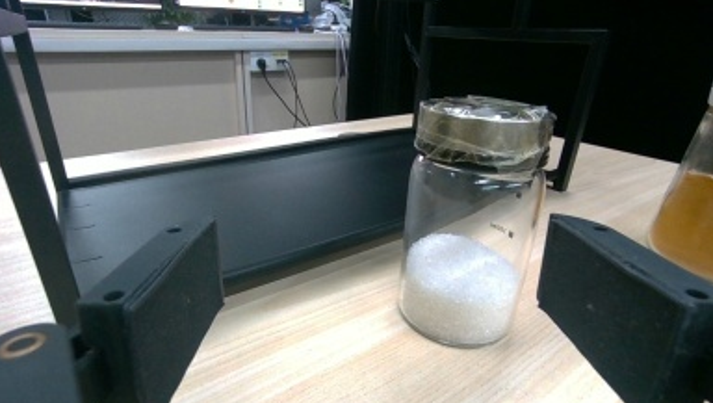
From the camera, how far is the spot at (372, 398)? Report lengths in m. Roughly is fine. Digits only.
0.19
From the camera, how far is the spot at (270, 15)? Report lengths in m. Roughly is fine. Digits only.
1.86
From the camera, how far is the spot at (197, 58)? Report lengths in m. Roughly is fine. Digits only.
1.41
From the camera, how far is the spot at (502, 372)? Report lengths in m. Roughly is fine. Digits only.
0.21
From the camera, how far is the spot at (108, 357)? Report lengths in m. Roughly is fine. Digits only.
0.06
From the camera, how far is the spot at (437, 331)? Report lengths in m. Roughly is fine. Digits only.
0.22
